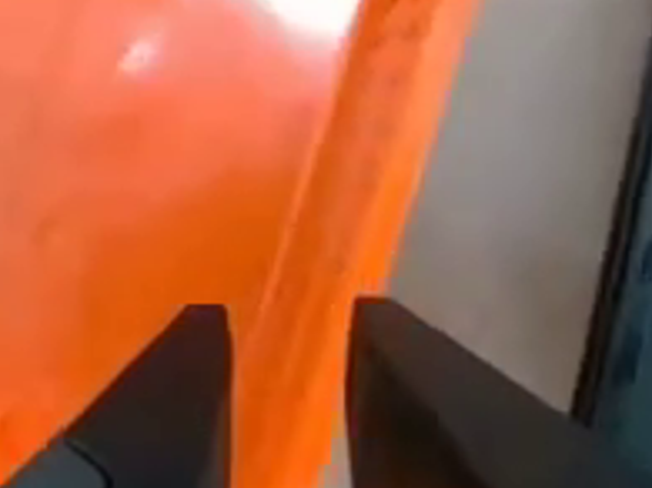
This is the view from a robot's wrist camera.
What's the depth to the surface at (x=78, y=352), in cm? Format: JSON
=> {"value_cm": 23.6}
How far are the surface at (x=112, y=15) and the surface at (x=235, y=245) from each other, in cm? Format: JSON
=> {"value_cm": 5.8}
Need the camera-distance difference: the surface at (x=235, y=245) minus the surface at (x=613, y=386). [cm] Format: JSON
=> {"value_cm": 5.4}
How far is the surface at (x=432, y=399) from me, looking through this camera, in cm? Format: JSON
=> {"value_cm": 8.2}
How far is it from the surface at (x=101, y=422) over to the surface at (x=613, y=386), in cm? Format: JSON
=> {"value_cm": 12.3}
Depth reading at the surface at (x=459, y=188), in cm? Format: JSON
=> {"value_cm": 25.5}
